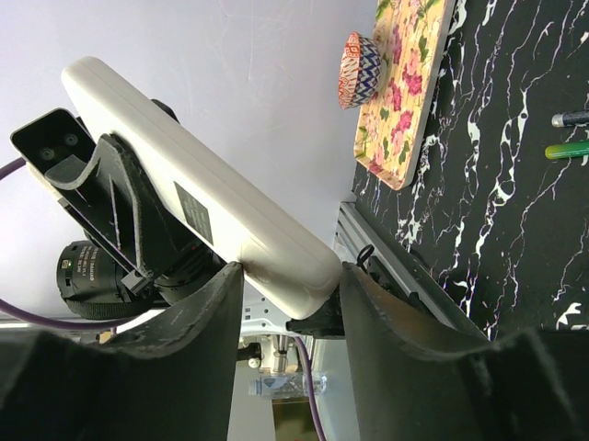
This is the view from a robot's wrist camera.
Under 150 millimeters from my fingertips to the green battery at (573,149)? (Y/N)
N
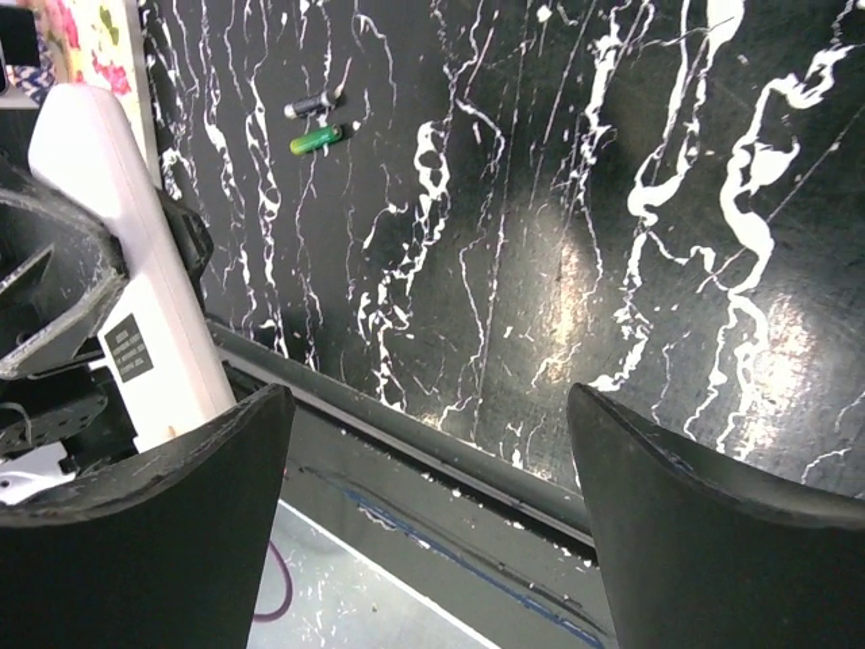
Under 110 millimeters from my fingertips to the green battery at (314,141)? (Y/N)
N
